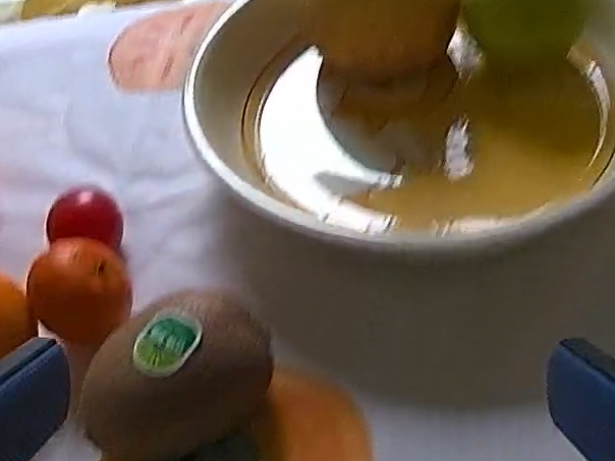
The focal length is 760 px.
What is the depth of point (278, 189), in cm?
30.2
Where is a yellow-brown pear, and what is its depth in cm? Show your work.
Pixel: (375, 10)
Edge pixels: (300, 2), (458, 2)
Size in the image = 458 - 300 = 158 px
Real size ≈ 6.8 cm
Depth = focal length * real size / size in the image = 760 * 6.8 / 158 = 32.7 cm
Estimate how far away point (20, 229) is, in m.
0.321
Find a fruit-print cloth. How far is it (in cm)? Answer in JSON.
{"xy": [496, 313], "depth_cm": 25.3}
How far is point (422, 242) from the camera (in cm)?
23.6
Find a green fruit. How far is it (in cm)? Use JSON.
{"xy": [526, 10], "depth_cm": 30.2}
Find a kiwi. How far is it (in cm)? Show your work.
Pixel: (181, 375)
Edge pixels: (122, 325), (226, 437)
Size in the image = sqrt((226 - 122)^2 + (437 - 325)^2) = 153 px
Real size ≈ 4.7 cm
Depth = focal length * real size / size in the image = 760 * 4.7 / 153 = 23.3 cm
